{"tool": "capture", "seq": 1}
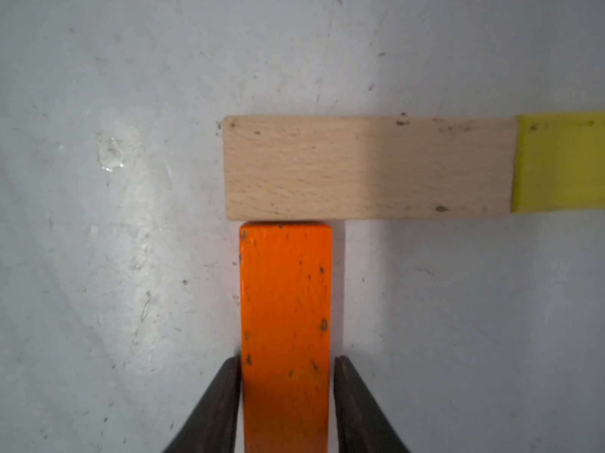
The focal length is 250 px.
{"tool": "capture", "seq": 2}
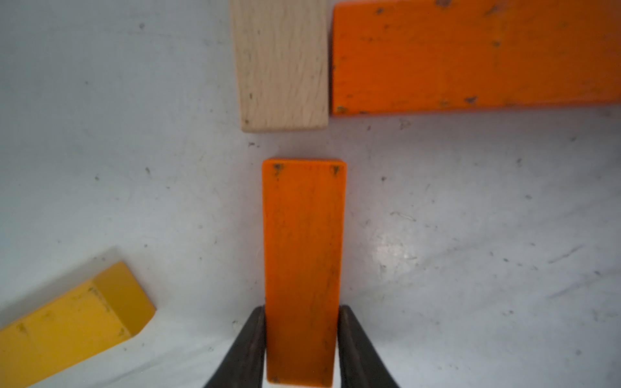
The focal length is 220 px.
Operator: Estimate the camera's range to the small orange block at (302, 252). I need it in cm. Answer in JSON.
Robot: {"estimate_cm": 7.7}
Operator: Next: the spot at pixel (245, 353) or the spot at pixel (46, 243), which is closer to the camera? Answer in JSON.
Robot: {"estimate": "spot at pixel (245, 353)"}
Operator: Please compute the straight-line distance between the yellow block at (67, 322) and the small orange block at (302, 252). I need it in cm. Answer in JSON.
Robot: {"estimate_cm": 10.3}
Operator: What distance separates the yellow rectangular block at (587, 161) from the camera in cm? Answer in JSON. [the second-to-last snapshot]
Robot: {"estimate_cm": 8.3}
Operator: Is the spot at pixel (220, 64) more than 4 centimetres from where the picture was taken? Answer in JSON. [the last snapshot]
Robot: {"estimate": true}
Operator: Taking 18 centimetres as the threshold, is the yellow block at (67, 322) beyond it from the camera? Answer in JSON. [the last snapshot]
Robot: {"estimate": false}
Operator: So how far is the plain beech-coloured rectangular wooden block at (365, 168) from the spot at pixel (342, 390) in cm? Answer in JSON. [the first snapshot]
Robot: {"estimate_cm": 6.4}
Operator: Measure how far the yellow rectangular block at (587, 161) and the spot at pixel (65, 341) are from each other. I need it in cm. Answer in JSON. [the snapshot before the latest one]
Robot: {"estimate_cm": 18.0}
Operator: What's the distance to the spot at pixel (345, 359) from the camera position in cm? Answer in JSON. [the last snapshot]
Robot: {"estimate_cm": 8.1}
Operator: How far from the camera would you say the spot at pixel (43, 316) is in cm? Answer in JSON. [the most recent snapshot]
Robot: {"estimate_cm": 9.1}
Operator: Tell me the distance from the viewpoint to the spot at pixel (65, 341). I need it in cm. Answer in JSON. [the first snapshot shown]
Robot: {"estimate_cm": 8.6}
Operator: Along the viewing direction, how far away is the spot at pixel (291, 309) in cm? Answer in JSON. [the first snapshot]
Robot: {"estimate_cm": 7.9}
